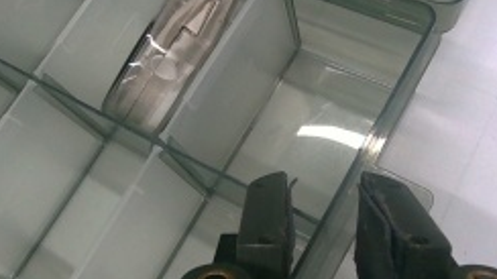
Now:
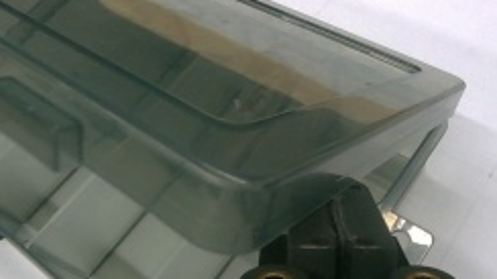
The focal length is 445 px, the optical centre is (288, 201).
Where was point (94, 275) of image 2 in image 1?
[20, 276]
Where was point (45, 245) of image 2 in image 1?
out of view
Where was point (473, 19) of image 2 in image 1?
out of view
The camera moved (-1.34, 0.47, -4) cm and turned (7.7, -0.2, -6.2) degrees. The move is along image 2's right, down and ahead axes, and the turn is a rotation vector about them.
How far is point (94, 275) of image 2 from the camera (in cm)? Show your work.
In image 1: (20, 276)
Lens distortion: small
With the camera's turn undone = (20, 276) rotated by (-7.7, 0.2, 6.2) degrees = (5, 308)
Disparity in x = 5 − 94 = -89 px
Pixels from centre = 5 − 288 = -283 px
Depth = (focal length × move right − pixels from centre × move ahead) / disparity = (445 × (-1.34) − (-283) × (-4)) / (-89) = (-596.3 − 1132) / (-89) = -1728.3 / (-89) = 19.4 cm
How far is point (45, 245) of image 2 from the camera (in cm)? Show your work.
In image 1: out of view, so can't triangulate
Estimated depth ≈ 16.2 cm
